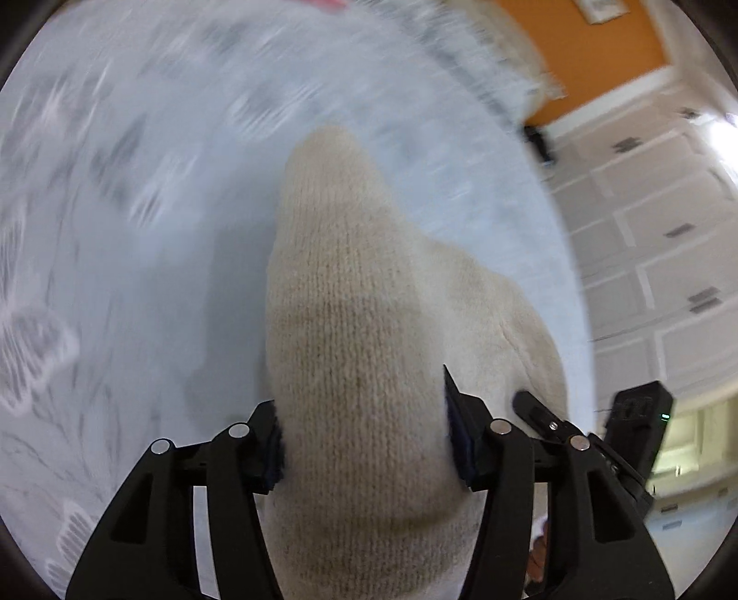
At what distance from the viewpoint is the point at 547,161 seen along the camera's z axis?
1.706 m

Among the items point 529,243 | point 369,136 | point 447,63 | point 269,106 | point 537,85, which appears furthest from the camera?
point 537,85

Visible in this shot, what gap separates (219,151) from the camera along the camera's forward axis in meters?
0.166

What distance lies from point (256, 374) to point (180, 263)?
0.236ft

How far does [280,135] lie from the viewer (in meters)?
0.206

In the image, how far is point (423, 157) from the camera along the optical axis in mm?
346

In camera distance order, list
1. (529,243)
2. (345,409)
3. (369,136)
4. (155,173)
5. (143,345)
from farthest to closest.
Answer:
(529,243) → (369,136) → (155,173) → (143,345) → (345,409)

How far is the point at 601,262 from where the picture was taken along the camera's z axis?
1.334m

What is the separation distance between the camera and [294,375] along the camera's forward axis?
8.5cm

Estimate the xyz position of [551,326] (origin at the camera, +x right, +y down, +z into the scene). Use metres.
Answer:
(0.363, 0.053, 0.482)

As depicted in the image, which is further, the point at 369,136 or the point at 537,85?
the point at 537,85

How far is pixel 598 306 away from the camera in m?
1.302

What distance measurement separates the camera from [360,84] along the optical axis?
32.6cm

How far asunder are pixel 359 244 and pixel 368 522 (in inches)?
3.58

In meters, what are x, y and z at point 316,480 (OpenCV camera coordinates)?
(-0.015, 0.053, 0.070)

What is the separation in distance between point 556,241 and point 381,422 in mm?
985

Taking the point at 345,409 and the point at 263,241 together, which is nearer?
the point at 345,409

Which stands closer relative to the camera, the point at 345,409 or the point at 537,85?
the point at 345,409

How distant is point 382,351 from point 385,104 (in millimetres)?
397

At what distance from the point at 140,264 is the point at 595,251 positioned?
205.3 centimetres

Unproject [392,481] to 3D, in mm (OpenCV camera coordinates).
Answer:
(7, 52, 70)

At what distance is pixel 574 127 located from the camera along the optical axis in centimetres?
158.0

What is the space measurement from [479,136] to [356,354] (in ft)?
2.436
